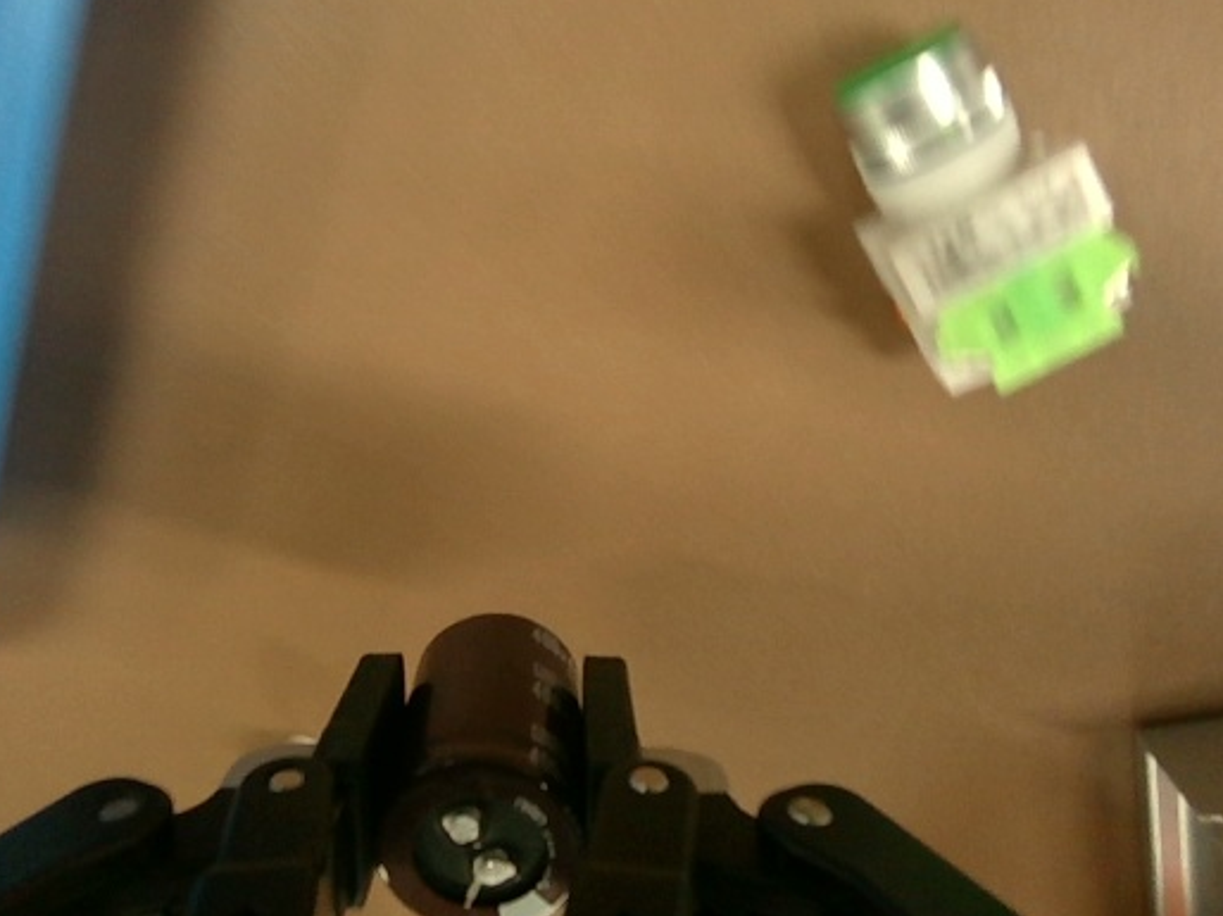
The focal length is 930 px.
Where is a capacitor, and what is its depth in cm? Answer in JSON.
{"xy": [479, 836], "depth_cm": 12.8}
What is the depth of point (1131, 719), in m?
0.223
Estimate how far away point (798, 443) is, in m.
0.205
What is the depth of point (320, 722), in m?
0.243
